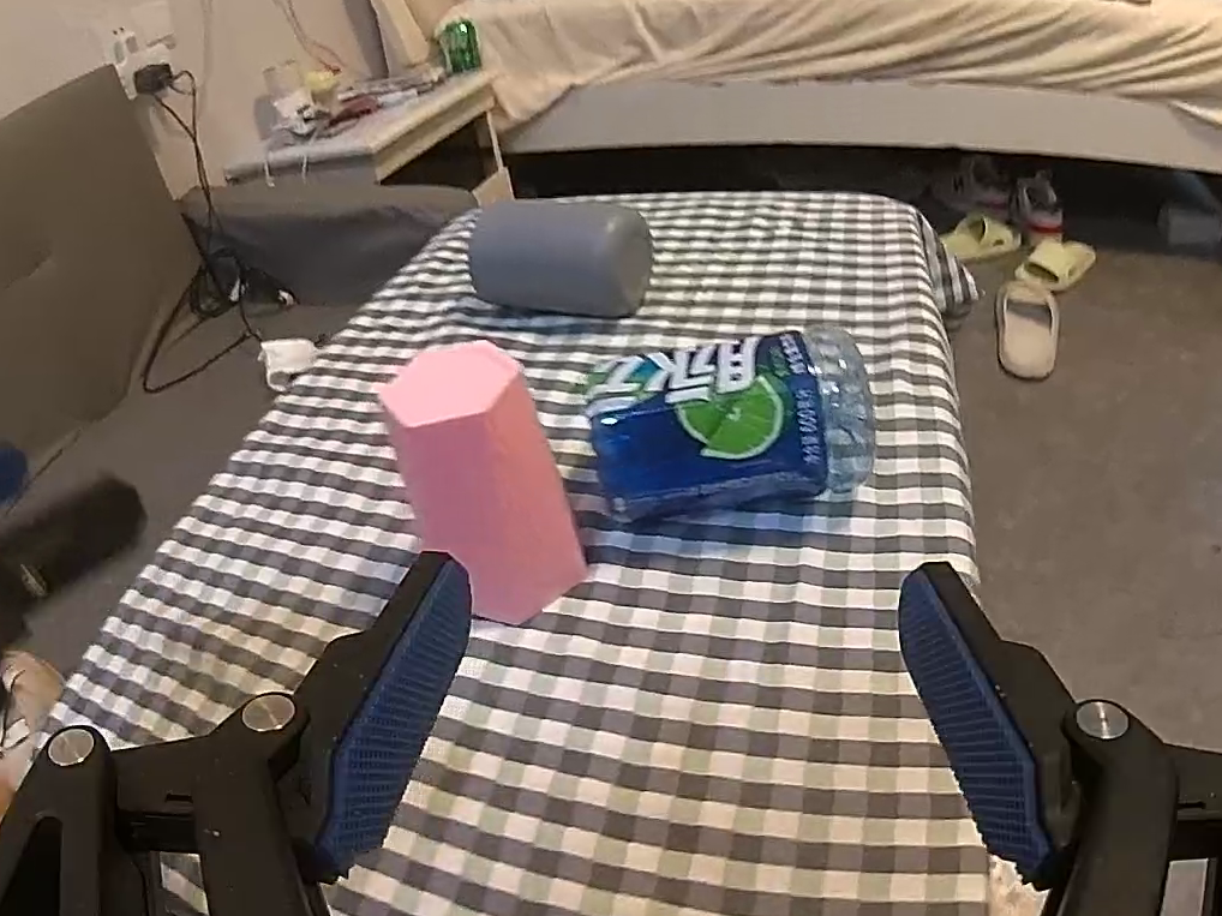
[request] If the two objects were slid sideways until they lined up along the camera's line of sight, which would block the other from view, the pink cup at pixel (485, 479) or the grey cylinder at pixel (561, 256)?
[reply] the pink cup
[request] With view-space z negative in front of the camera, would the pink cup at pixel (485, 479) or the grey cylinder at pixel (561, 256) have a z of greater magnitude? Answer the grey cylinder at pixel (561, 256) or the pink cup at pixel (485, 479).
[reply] the grey cylinder
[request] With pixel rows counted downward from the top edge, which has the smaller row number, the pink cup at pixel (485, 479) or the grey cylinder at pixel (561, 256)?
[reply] the grey cylinder
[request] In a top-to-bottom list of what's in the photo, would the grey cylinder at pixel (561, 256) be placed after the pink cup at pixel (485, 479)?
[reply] no
